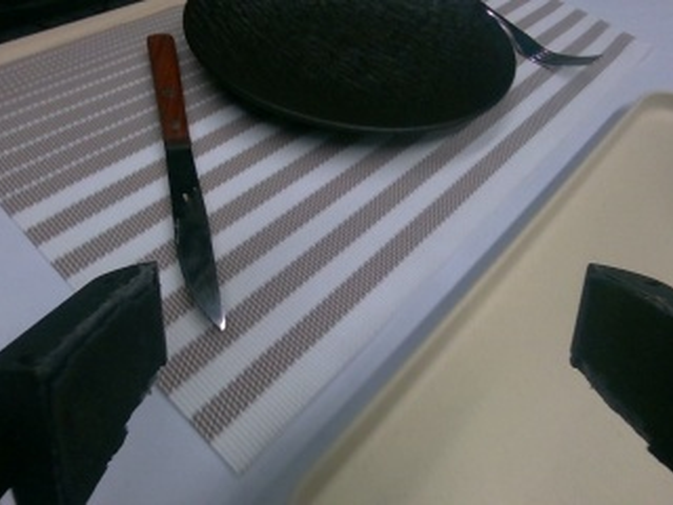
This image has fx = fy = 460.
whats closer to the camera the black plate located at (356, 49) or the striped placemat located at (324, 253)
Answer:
the striped placemat
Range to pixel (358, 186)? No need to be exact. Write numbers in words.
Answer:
twenty-four centimetres
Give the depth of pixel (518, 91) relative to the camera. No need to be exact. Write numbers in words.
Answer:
thirty-one centimetres
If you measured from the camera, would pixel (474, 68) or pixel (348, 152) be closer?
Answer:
pixel (348, 152)
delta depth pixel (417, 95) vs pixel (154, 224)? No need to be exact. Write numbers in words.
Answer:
seven centimetres
